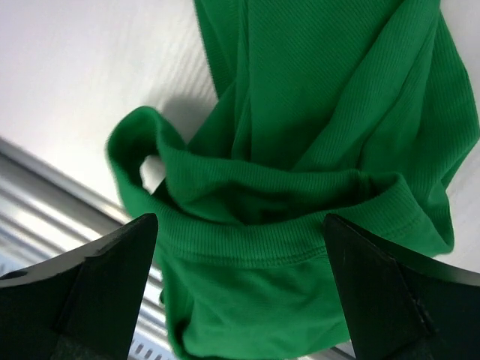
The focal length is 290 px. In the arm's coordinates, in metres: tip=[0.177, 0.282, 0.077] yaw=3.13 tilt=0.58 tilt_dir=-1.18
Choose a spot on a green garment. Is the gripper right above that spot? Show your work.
Green garment: pixel (343, 115)
Where the gripper would land: (244, 213)
Gap right in the image ≈ 0.047 m
Gap up in the image ≈ 0.051 m
Image right, in the arm's axes = (cos(yaw), sin(yaw)) = (cos(3.13), sin(3.13)) = (-1.000, 0.012)
Image up, in the arm's axes = (-sin(yaw), cos(yaw)) = (-0.012, -1.000)
Move = gap right * image right + gap up * image up = 0.047 * (-1.000, 0.012) + 0.051 * (-0.012, -1.000) = (-0.048, -0.050) m
Target = tip + move = (0.177, 0.282) + (-0.048, -0.050) = (0.129, 0.232) m
Length of the move = sqrt((-0.048)^2 + (-0.050)^2) = 0.069 m
Lined up (within 0.02 m)? 0.069 >= 0.02, so no
